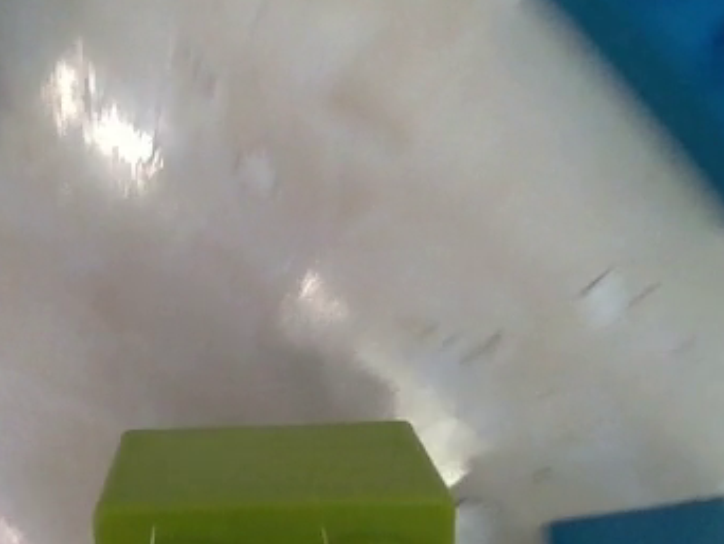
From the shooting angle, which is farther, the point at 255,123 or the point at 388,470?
the point at 255,123

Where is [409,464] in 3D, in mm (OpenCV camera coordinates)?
(5, 20, 85)

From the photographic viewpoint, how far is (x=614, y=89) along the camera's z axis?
0.422 ft

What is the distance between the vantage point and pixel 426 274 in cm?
12.6

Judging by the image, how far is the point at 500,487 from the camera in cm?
13.0

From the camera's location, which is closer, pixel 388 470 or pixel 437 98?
pixel 388 470

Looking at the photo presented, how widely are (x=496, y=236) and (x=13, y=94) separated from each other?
0.238 ft

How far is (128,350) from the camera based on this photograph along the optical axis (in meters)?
0.118

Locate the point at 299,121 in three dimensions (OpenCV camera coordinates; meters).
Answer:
(-0.009, -0.021, 0.121)

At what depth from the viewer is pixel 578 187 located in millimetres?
130

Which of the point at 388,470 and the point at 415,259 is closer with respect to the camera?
the point at 388,470

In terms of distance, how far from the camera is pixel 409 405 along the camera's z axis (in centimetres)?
12.7

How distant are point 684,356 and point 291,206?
0.065 metres

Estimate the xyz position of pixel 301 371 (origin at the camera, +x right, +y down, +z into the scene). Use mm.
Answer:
(-9, 15, 123)

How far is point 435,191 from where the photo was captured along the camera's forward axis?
125 millimetres

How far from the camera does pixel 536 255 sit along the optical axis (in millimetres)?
129

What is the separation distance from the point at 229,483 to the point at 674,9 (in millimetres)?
79

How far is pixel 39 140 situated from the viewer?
114 mm

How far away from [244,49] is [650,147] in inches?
2.44

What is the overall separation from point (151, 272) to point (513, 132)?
0.186 feet

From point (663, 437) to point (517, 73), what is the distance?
0.060 metres
